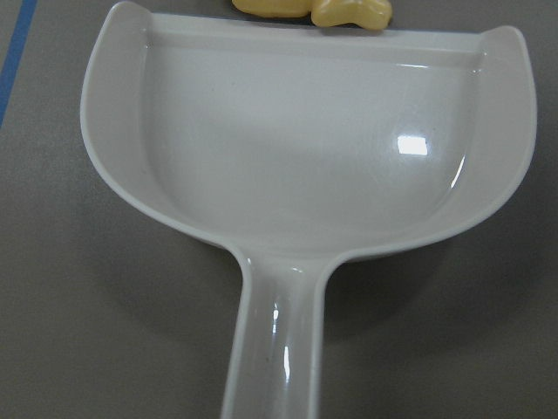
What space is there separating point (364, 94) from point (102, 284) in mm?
182

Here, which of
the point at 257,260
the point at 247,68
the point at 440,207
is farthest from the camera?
the point at 247,68

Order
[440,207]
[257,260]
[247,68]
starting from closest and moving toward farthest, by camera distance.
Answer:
[257,260], [440,207], [247,68]

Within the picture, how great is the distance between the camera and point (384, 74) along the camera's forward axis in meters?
0.245

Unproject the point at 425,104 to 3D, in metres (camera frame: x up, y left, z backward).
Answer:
(0.063, -0.085, -0.238)

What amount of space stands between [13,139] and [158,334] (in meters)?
0.150

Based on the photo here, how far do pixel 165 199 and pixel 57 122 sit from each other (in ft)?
0.292

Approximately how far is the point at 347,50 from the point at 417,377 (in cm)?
18.8

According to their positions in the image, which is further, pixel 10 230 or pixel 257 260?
pixel 10 230

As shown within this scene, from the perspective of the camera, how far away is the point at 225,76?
0.249 metres

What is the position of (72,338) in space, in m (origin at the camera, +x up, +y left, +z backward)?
(-0.065, 0.106, -0.207)

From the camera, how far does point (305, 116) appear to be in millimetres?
239

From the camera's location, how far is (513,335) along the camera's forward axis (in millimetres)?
199

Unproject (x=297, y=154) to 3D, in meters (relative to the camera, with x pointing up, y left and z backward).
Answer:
(0.033, -0.010, -0.231)

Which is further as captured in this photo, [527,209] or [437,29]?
[437,29]

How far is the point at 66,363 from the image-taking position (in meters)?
0.204

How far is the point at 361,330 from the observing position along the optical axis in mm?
203

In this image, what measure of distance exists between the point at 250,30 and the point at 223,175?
0.099 meters

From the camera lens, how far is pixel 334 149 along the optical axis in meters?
0.231

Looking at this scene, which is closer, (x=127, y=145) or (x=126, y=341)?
(x=126, y=341)

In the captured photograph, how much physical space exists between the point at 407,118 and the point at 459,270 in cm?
9.0

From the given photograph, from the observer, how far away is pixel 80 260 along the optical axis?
0.720ft

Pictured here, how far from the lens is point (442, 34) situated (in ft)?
0.814
